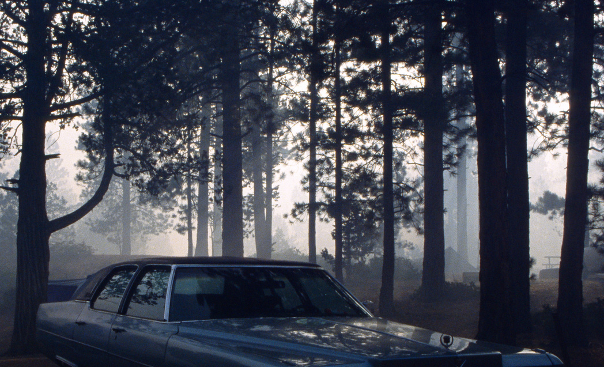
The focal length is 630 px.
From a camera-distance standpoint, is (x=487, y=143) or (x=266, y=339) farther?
(x=487, y=143)

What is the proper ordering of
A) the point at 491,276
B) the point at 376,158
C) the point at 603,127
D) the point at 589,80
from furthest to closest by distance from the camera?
the point at 376,158
the point at 603,127
the point at 589,80
the point at 491,276

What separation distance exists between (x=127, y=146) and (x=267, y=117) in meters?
6.21

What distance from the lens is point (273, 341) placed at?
4212 millimetres

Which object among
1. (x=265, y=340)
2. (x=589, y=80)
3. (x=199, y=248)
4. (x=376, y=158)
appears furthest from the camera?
(x=199, y=248)

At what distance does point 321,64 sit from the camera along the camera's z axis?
35.1 ft

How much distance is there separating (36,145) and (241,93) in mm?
19942

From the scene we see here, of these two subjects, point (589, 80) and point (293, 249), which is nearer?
point (589, 80)

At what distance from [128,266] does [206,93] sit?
1760 centimetres

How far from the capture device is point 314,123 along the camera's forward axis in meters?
18.8

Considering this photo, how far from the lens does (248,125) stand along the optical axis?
20294 mm

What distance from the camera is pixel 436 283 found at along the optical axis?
18.0 metres

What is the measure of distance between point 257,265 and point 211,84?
1547cm

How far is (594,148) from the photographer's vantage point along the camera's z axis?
1359cm

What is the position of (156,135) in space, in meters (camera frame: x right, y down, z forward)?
(-3.37, -1.11, 14.41)

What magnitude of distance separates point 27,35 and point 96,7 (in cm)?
142

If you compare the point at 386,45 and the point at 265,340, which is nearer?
the point at 265,340

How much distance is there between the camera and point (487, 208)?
29.1ft

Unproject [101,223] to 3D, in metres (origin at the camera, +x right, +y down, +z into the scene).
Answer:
(-16.03, 3.18, 49.16)

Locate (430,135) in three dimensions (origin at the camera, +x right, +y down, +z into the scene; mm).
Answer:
(3554, -1331, 18430)

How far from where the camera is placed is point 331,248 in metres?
70.9

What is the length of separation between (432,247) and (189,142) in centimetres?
752

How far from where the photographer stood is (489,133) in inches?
354
